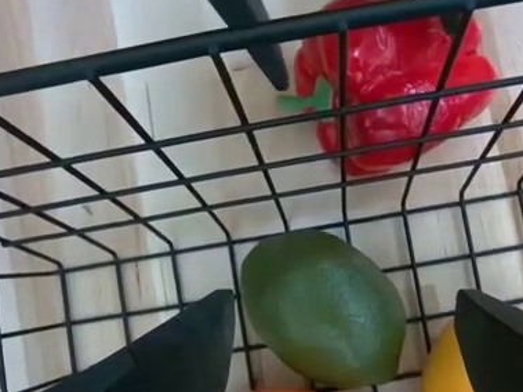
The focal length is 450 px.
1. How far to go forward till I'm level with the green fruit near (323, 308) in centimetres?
5.0 cm
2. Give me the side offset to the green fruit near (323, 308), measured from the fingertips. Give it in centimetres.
0.7 cm to the left
